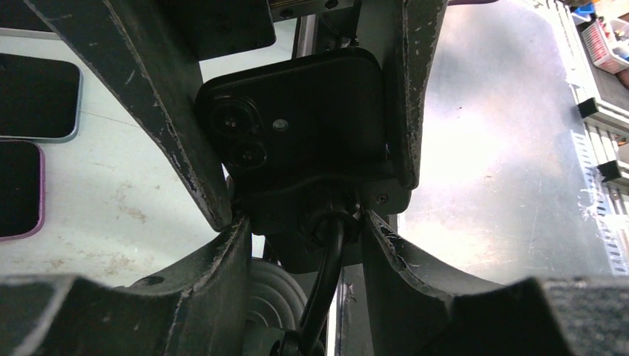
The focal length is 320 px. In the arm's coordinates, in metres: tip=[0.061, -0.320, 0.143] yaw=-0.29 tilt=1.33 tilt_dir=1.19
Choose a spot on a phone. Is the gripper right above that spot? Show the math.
Phone: pixel (20, 152)
Going straight down, the gripper lands at: (311, 216)
Offset right in the picture ≈ -0.175 m
Offset up in the picture ≈ 0.065 m
Picture right, in the arm's axes = (cos(yaw), sin(yaw)) = (cos(-0.29), sin(-0.29)) = (0.958, -0.286)
Picture up, in the arm's axes = (-sin(yaw), cos(yaw)) = (0.286, 0.958)
Move = offset right × picture right + offset up × picture up = -0.175 × (0.958, -0.286) + 0.065 × (0.286, 0.958) = (-0.149, 0.112) m
Goal = tip + move = (0.061, -0.320) + (-0.149, 0.112) = (-0.088, -0.208) m
Distance to move = √((-0.149)² + 0.112²) = 0.186 m
Lined up (within 0.02 m)? 0.186 ≥ 0.02, so no
